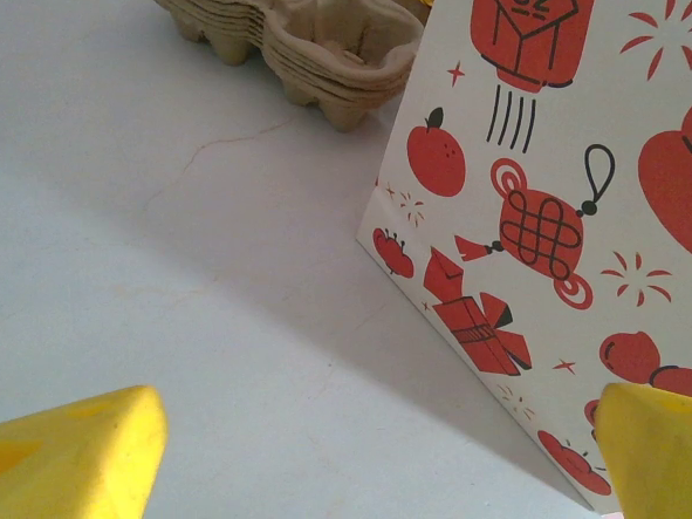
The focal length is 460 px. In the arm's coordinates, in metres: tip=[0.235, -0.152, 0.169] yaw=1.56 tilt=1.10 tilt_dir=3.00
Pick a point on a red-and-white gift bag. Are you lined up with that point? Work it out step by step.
Red-and-white gift bag: pixel (556, 211)
Where the gripper would land if lowered straight down: (295, 503)
Offset right in the image ≈ 0.072 m
Offset up in the image ≈ 0.080 m
Image right, in the arm's axes = (cos(yaw), sin(yaw)) = (cos(1.56), sin(1.56)) = (0.011, 1.000)
Image up, in the arm's axes = (-sin(yaw), cos(yaw)) = (-1.000, 0.011)
Move = offset right * image right + offset up * image up = 0.072 * (0.011, 1.000) + 0.080 * (-1.000, 0.011) = (-0.079, 0.073) m
Goal = tip + move = (0.235, -0.152) + (-0.079, 0.073) = (0.156, -0.079) m
Distance to move = sqrt((-0.079)^2 + 0.073^2) = 0.108 m
Lined up (within 0.02 m)? 0.108 >= 0.02, so no
